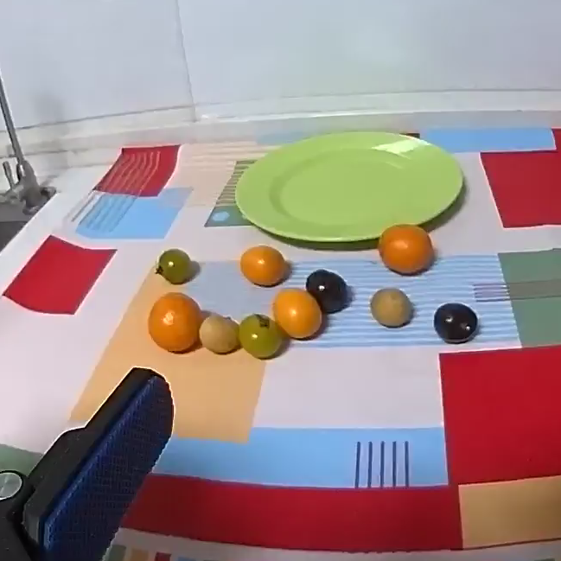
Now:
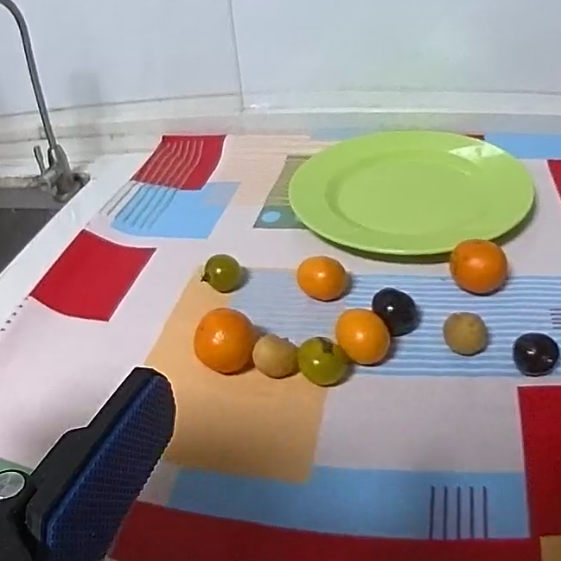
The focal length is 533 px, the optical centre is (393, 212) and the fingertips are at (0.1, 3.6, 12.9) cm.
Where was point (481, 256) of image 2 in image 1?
[405, 238]
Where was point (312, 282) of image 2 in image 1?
[253, 269]
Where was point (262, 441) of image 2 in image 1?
[206, 408]
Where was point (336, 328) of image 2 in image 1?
[273, 306]
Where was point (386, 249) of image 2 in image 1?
[323, 238]
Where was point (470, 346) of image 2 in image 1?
[395, 318]
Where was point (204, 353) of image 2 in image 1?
[157, 335]
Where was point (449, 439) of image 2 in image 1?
[374, 400]
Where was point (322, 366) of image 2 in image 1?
[260, 340]
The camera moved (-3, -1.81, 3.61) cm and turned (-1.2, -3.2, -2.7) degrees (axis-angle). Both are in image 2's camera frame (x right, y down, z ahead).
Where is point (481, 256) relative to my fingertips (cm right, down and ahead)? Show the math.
Match in image 1: (405, 238)
Lens distortion: small
With the camera's turn undone = (405, 238) rotated by (1.2, 3.2, 2.7) degrees = (434, 228)
Disparity in x = 434 - 481 = -47 px
Pixels from centre = 434 - 393 = 41 px
Depth = (focal length × move right - pixels from centre × move ahead) / disparity = (533 × (-3) - 41 × 3.61) / (-47) = (-1599 - 148.01) / (-47) = -1747.01 / (-47) = 37.2 cm
Right of the camera = (x - centre x) × depth / focal length = (481 - 393) × 37.2 / 533 = 6.1 cm
Down from the camera = (y - centre y) × depth / focal length = (256 - 212) × 37.2 / 533 = 3.1 cm
Offset = (right, down, depth) - fingertips = (6.1, 3.1, 37.2) - (0.1, 3.6, 12.9) = (6.0, -0.5, 24.3) cm
Would the fingertips close on that exact spot? no
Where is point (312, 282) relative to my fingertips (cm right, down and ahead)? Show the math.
Match in image 1: (253, 269)
Lens distortion: small
With the camera's turn undone = (253, 269) rotated by (1.2, 3.2, 2.7) degrees = (282, 251)
Disparity in y = 251 - 282 = -31 px
Pixels from centre = 251 - 212 = 39 px
Depth = (focal length × move down - pixels from centre × move ahead) / disparity = (533 × (-1.81) - 39 × 3.61) / (-31) = (-964.73 - 140.79) / (-31) = -1105.52 / (-31) = 35.7 cm
Right of the camera = (x - centre x) × depth / focal length = (312 - 393) × 35.7 / 533 = -5.4 cm
Down from the camera = (y - centre y) × depth / focal length = (282 - 212) × 35.7 / 533 = 4.7 cm
Offset = (right, down, depth) - fingertips = (-5.4, 4.7, 35.7) - (0.1, 3.6, 12.9) = (-5.5, 1.1, 22.8) cm
Would the fingertips close on that exact spot? no
